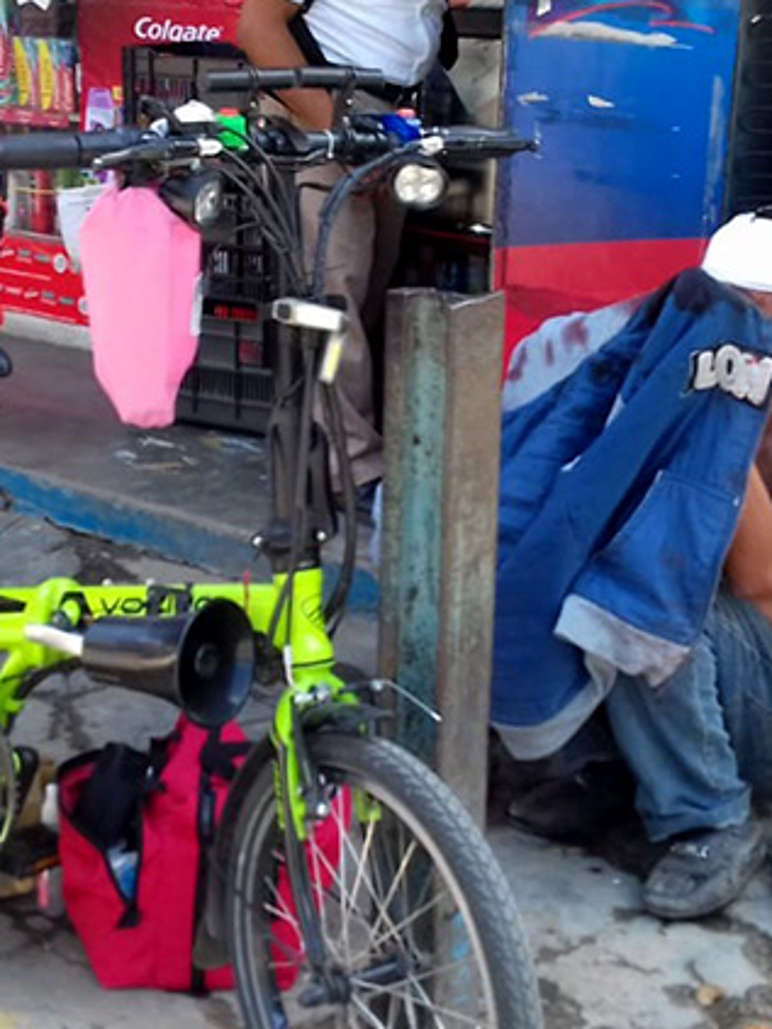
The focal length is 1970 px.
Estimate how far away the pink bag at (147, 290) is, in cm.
270.1
